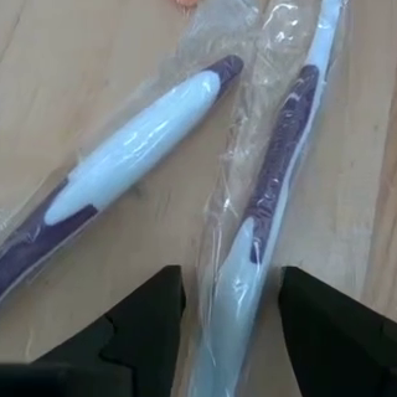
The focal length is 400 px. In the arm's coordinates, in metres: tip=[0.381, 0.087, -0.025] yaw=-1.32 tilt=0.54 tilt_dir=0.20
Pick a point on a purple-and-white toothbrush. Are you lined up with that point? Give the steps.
Purple-and-white toothbrush: at (277, 175)
Spot straight below the gripper: (230, 282)
Gap right in the picture ≈ 0.010 m
Gap up in the picture ≈ 0.025 m
Picture right, in the arm's axes = (cos(yaw), sin(yaw)) = (cos(-1.32), sin(-1.32)) = (0.248, -0.969)
Picture up, in the arm's axes = (-sin(yaw), cos(yaw)) = (0.969, 0.248)
Move = gap right × picture right + gap up × picture up = 0.010 × (0.248, -0.969) + 0.025 × (0.969, 0.248) = (0.027, -0.003) m
Target = tip + move = (0.381, 0.087) + (0.027, -0.003) = (0.408, 0.084) m
Distance to move = √(0.027² + (-0.003)²) = 0.027 m
Lined up (within 0.02 m)? 0.027 ≥ 0.02, so no
